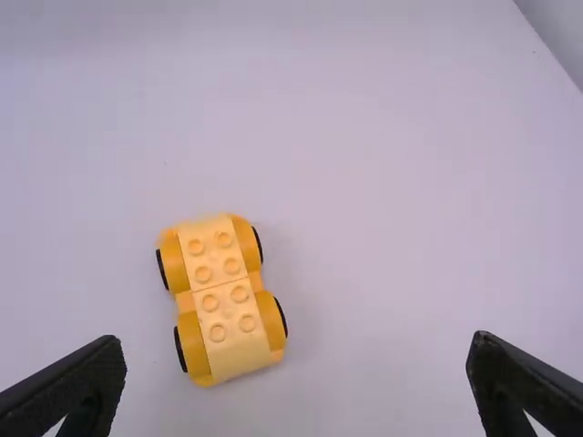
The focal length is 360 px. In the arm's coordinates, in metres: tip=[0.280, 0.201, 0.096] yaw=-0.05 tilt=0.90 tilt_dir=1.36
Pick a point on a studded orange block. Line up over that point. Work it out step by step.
Studded orange block: at (231, 330)
Where the gripper would land: (257, 371)
Error right in the image ≈ -0.015 m
Error up in the image ≈ 0.019 m
Image right, in the arm's axes = (cos(yaw), sin(yaw)) = (cos(-0.05), sin(-0.05)) = (0.999, -0.050)
Image up, in the arm's axes = (-sin(yaw), cos(yaw)) = (0.050, 0.999)
Move = error right × image right + error up × image up = -0.015 × (0.999, -0.050) + 0.019 × (0.050, 0.999) = (-0.014, 0.020) m
Goal = tip + move = (0.280, 0.201) + (-0.014, 0.020) = (0.266, 0.221) m
Length of the move = √((-0.014)² + 0.020²) = 0.024 m
Lined up already (within 0.02 m)? 0.024 ≥ 0.02, so no
